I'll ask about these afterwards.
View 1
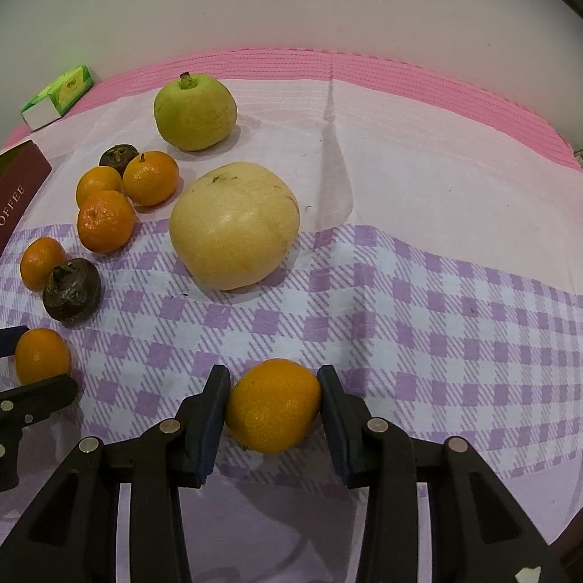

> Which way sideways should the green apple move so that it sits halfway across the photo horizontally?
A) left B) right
B
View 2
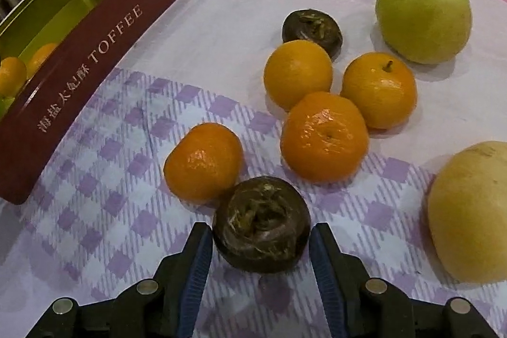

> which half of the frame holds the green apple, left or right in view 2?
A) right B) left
A
